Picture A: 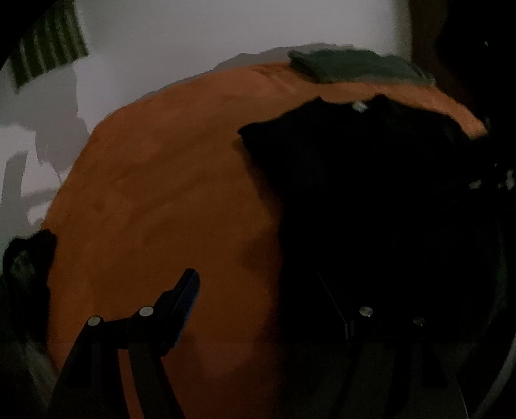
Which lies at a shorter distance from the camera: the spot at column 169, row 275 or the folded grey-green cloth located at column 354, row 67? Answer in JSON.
{"estimate": "spot at column 169, row 275"}

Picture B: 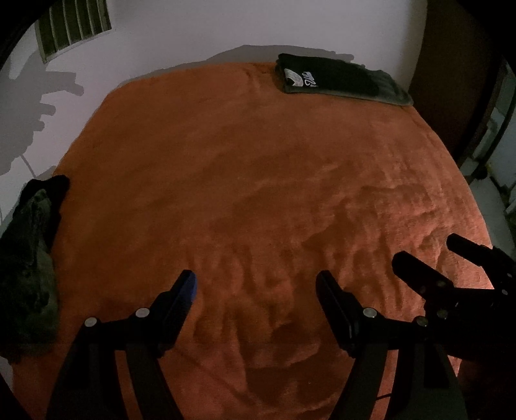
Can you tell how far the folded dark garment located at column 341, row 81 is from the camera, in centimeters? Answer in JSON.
{"estimate_cm": 53}

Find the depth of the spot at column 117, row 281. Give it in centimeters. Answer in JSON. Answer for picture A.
{"estimate_cm": 20}

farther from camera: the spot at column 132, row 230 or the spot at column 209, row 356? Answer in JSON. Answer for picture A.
{"estimate": "spot at column 132, row 230"}

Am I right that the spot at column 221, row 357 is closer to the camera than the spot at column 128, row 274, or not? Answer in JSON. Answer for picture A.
{"estimate": true}

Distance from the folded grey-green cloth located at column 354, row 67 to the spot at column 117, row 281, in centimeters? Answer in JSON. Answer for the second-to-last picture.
{"estimate_cm": 78}

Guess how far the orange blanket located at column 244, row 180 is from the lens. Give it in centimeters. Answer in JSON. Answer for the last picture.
{"estimate_cm": 34}

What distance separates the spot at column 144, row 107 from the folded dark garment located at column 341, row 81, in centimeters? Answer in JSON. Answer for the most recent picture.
{"estimate_cm": 69}

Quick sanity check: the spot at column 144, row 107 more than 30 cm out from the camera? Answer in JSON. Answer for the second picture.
{"estimate": true}

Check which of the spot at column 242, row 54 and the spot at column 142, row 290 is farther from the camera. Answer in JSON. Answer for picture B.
{"estimate": "spot at column 242, row 54"}

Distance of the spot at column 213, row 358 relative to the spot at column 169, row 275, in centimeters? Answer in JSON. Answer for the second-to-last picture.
{"estimate_cm": 10}

